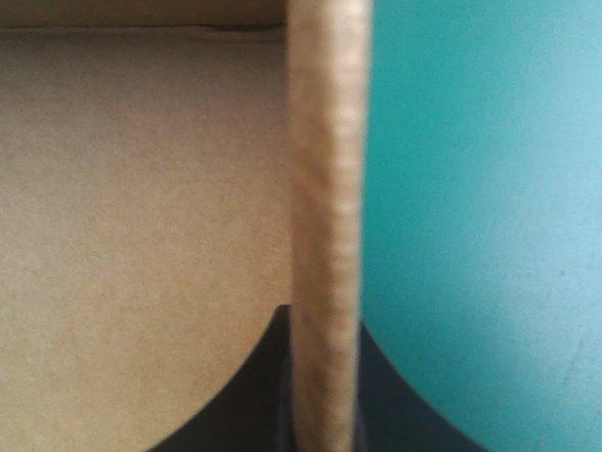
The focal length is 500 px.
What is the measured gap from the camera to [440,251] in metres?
0.32

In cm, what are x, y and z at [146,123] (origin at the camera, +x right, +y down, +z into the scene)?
(-4.7, -3.2, 15.6)

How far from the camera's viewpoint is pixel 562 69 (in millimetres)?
326

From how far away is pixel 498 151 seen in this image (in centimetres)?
32.6

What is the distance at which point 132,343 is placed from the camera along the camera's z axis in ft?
0.57

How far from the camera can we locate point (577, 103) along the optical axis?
315mm

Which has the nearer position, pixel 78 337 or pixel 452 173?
pixel 78 337

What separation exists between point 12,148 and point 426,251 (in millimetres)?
239

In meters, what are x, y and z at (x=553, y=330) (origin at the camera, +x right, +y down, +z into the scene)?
(0.138, 0.057, 0.280)

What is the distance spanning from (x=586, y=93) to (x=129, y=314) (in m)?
0.30

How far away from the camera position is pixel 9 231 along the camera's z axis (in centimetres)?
17.1

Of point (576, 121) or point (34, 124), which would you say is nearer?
point (34, 124)

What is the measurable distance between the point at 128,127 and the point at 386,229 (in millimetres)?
217

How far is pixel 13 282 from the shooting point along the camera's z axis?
17.6cm

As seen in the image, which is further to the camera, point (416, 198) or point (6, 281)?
point (416, 198)

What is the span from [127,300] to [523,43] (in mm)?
311

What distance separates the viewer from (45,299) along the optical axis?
0.18m

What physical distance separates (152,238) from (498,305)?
212mm

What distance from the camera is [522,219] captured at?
0.30 metres

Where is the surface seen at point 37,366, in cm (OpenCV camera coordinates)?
(-9.3, 4.9, 18.4)

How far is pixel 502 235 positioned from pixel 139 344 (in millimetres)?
224
